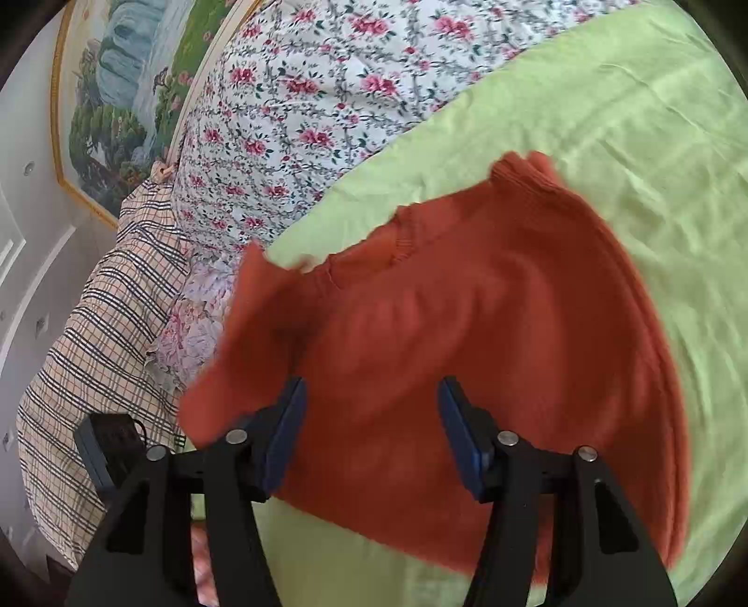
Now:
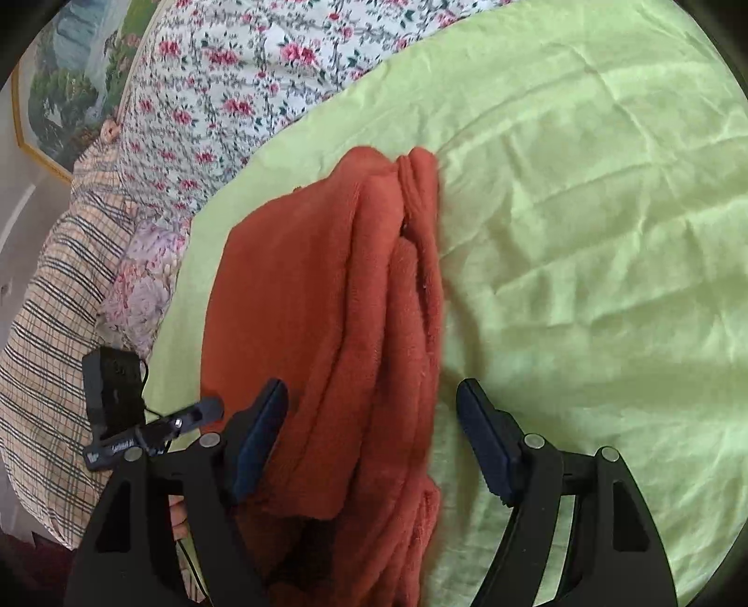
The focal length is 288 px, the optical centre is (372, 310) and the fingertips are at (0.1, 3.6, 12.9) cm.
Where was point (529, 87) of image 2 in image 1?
[606, 100]
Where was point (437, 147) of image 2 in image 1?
[549, 154]
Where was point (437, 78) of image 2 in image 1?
[519, 102]
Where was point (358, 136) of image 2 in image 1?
[462, 155]
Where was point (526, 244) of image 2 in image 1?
[653, 207]
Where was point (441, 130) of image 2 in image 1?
[546, 141]
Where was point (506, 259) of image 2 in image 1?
[643, 220]
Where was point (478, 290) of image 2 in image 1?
[632, 245]
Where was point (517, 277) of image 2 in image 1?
[657, 229]
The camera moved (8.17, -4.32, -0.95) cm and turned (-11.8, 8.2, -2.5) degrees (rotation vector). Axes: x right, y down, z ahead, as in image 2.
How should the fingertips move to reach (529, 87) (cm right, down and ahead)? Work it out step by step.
Match in image 1: (606, 100)
Lens distortion: too large to triangulate
Depth ≈ 13.2 cm
Right of the camera ≈ 11.0 cm
Down from the camera ≈ -15.7 cm
Offset = (right, down, depth) - fingertips = (11.0, -15.7, 13.2) - (0.1, 3.6, 12.9) = (10.9, -19.3, 0.3) cm
Is that point where the fingertips would close? no
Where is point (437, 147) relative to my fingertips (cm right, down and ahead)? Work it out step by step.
Match in image 1: (549, 154)
Lens distortion: too large to triangulate
Depth ≈ 17.8 cm
Right of the camera ≈ 4.7 cm
Down from the camera ≈ -11.7 cm
Offset = (right, down, depth) - fingertips = (4.7, -11.7, 17.8) - (0.1, 3.6, 12.9) = (4.6, -15.3, 4.9) cm
Is that point where the fingertips would close? no
